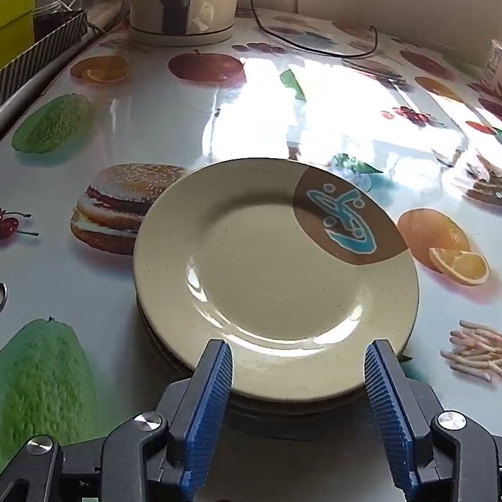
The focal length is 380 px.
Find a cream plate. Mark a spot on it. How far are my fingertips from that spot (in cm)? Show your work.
Where the fingertips would meet: pixel (294, 353), depth: about 13.1 cm
Cream plate: pixel (268, 257), depth: about 19.9 cm
Ahead = object depth - fingertip depth = 19.9 - 13.1 = 6.8 cm
Right of the fingertips: about -1.4 cm
Down from the fingertips: about -3.4 cm
Straight-line distance = sqrt(ahead^2 + right^2 + down^2) = sqrt(6.8^2 + (-1.4)^2 + (-3.4)^2) = 7.7 cm
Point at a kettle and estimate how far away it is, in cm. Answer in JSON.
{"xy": [170, 15], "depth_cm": 35.5}
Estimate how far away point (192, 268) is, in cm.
18.1
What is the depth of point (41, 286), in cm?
18.1
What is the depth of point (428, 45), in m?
0.628
